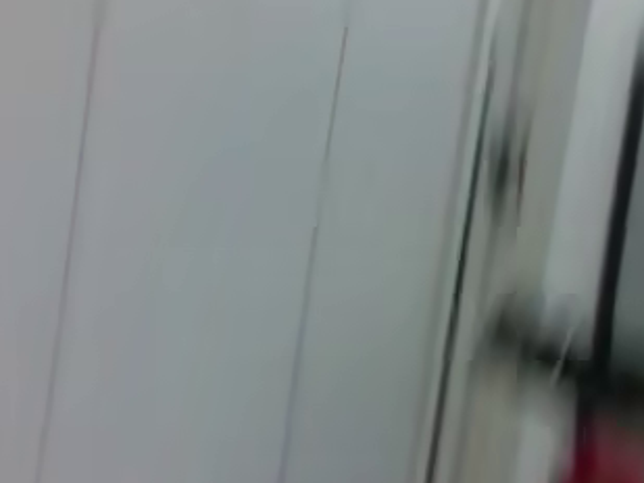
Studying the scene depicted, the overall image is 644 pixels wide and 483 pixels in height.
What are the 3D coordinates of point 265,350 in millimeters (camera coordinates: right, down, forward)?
(-44, 87, 1001)

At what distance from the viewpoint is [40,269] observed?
0.669 meters

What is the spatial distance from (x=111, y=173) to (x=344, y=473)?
2.036 feet

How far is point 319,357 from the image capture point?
1134 millimetres

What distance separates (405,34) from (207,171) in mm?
424

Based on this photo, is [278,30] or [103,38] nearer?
[103,38]

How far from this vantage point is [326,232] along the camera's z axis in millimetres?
1088

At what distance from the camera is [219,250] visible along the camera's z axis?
0.883 metres

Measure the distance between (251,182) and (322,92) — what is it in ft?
0.469

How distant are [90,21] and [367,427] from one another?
2.402 ft

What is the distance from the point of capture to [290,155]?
0.982 metres

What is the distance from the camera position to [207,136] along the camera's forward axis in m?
0.833

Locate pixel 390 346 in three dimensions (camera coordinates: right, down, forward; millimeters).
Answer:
(73, 112, 1347)

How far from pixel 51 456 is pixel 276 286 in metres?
0.316

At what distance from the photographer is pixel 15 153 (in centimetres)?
62.9

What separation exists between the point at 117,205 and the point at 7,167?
0.118 meters

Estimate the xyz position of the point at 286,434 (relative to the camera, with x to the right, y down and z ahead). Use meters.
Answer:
(-0.030, 0.165, 1.083)

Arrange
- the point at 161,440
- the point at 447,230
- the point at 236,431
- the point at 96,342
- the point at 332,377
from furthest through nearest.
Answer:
the point at 447,230 > the point at 332,377 > the point at 236,431 > the point at 161,440 > the point at 96,342

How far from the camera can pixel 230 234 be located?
2.946 ft

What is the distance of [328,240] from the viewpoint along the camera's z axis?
43.18 inches

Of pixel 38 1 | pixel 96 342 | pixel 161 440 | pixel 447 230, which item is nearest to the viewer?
pixel 38 1

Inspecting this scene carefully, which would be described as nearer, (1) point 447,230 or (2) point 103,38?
(2) point 103,38

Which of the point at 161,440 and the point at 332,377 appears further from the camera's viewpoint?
the point at 332,377
